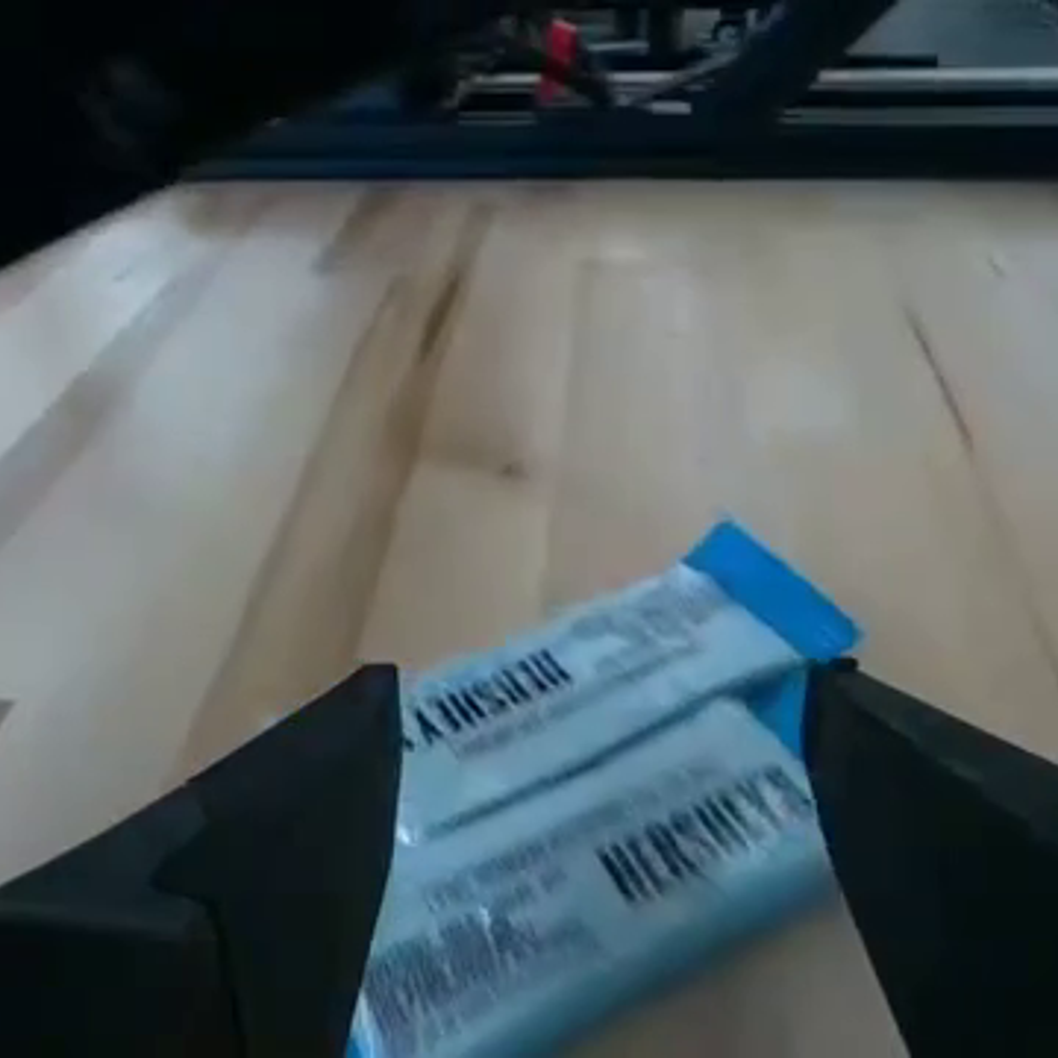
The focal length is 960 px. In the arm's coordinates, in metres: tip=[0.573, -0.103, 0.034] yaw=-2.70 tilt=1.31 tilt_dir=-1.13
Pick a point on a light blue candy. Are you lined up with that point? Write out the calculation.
Light blue candy: at (598, 780)
Where the gripper would land if lowered vertically: (597, 881)
Gap right in the image ≈ 0.001 m
Gap up in the image ≈ 0.016 m
Image right, in the arm's axes = (cos(yaw), sin(yaw)) = (cos(-2.70), sin(-2.70)) = (-0.904, -0.427)
Image up, in the arm's axes = (-sin(yaw), cos(yaw)) = (0.427, -0.904)
Move = gap right · image right + gap up · image up = 0.001 · (-0.904, -0.427) + 0.016 · (0.427, -0.904) = (0.006, -0.015) m
Target = tip + move = (0.573, -0.103) + (0.006, -0.015) = (0.579, -0.118) m
Length of the move = √(0.006² + (-0.015)²) = 0.016 m
Lined up (within 0.02 m)? 0.016 < 0.02, so yes
